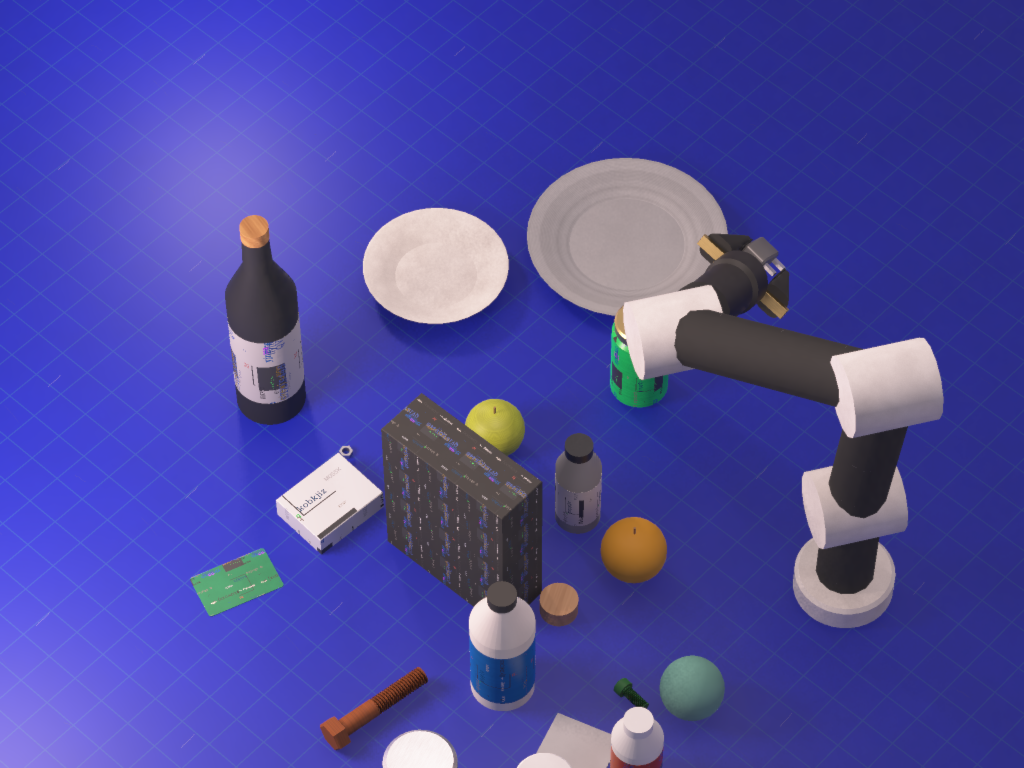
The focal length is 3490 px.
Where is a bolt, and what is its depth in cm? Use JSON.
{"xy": [371, 709], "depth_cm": 357.2}
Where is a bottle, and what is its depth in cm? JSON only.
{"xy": [264, 331], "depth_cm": 367.0}
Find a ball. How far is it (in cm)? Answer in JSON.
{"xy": [692, 688], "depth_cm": 354.1}
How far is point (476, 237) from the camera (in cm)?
394.1
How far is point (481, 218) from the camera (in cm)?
397.4
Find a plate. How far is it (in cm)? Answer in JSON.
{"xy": [621, 232], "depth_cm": 395.7}
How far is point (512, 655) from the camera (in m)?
3.51
